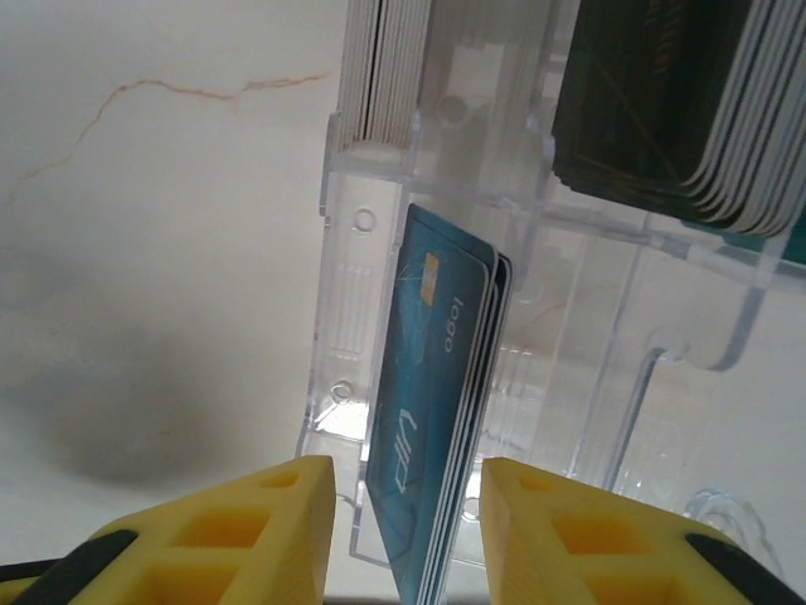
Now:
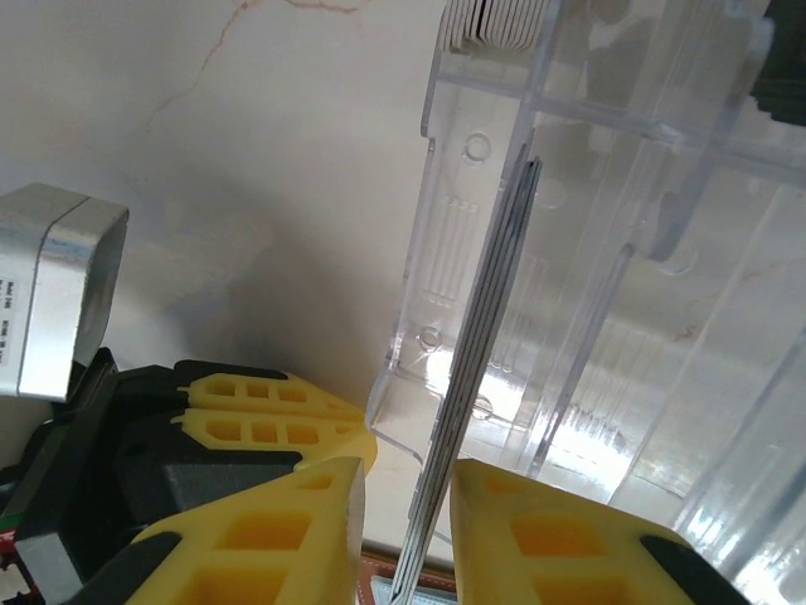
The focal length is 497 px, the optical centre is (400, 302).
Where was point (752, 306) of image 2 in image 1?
[583, 322]
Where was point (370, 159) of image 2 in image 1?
[273, 236]
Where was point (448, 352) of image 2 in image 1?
[360, 401]
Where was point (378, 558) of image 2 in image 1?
out of view
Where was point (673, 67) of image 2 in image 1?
[503, 156]
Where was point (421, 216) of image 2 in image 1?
[323, 281]
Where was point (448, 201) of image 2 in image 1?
[346, 266]
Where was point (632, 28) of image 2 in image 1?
[472, 130]
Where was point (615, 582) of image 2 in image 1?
on the gripper
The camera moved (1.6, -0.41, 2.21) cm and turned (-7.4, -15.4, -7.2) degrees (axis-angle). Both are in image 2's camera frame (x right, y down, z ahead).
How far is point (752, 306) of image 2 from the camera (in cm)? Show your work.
Match in image 1: (583, 322)
Lens distortion: small
With the camera's turn undone = (583, 322) rotated by (7.4, 15.4, 7.2) degrees = (755, 291)
Shift in y = 291 − 306 = -15 px
Pixels from centre = 291 − 302 = -11 px
Depth = (focal length × move down − pixels from centre × move ahead) ÷ shift = (497 × (-0.41) − (-11) × 2.21) ÷ (-15) = (-203.77 − (-24.31)) ÷ (-15) = -179.46 ÷ (-15) = 12.0 cm
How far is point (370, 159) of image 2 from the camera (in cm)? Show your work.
Match in image 1: (273, 236)
Lens distortion: small
With the camera's turn undone = (273, 236) rotated by (7.4, 15.4, 7.2) degrees = (421, 165)
Shift in x = 421 − 370 = 51 px
Pixels from centre = 421 − 400 = 21 px
Depth = (focal length × move right − pixels from centre × move ahead) ÷ shift = (497 × 1.6 − 21 × 2.21) ÷ 51 = (795.2 − 46.41) ÷ 51 = 748.79 ÷ 51 = 14.7 cm
